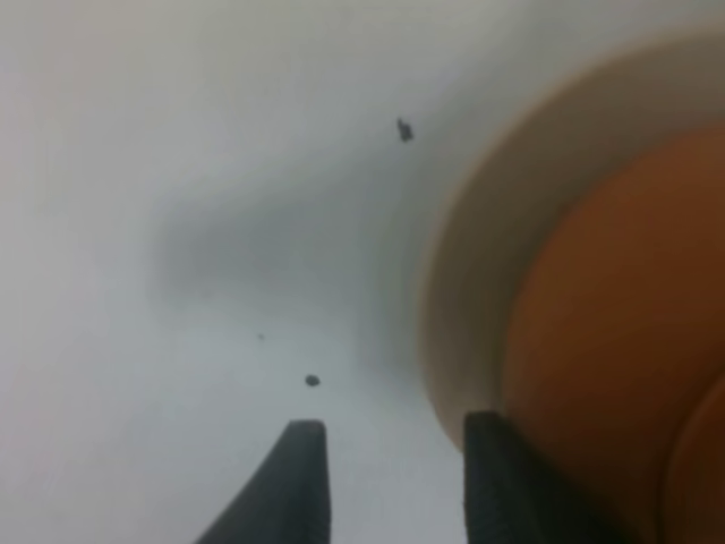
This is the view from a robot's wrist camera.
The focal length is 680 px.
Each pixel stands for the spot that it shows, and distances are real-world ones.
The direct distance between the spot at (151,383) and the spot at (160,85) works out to 2.6 inches.
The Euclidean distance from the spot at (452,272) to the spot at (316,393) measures 1.6 inches.
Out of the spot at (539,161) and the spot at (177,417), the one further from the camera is the spot at (177,417).
